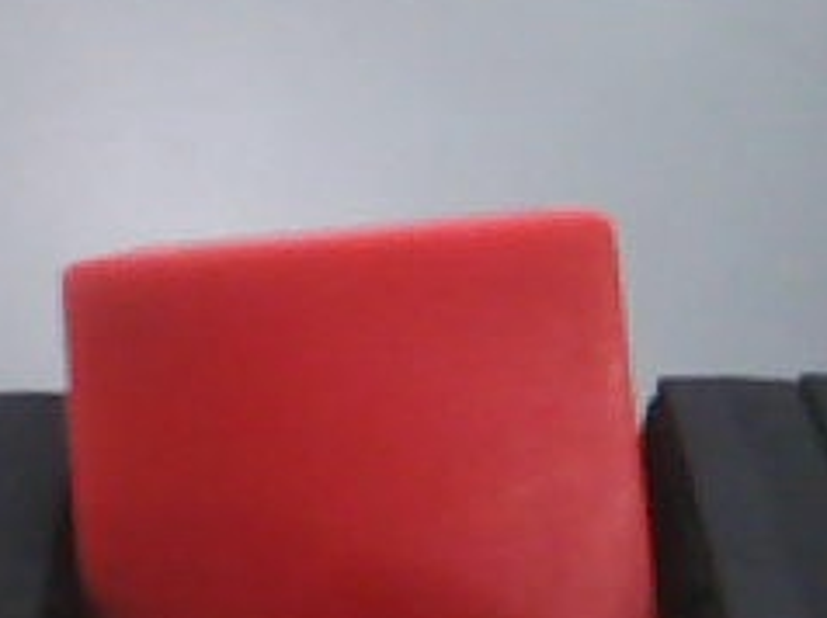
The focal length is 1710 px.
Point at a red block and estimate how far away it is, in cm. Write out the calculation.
Location: (363, 487)
Edges: (82, 553), (646, 498)
Size in the image = √((646 − 82)² + (553 − 498)²) = 567 px
True size ≈ 4.3 cm
Depth = focal length × true size / size in the image = 1710 × 4.3 / 567 = 13.0 cm
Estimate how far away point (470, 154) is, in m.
1.455
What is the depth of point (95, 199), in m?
1.381
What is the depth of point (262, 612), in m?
0.127
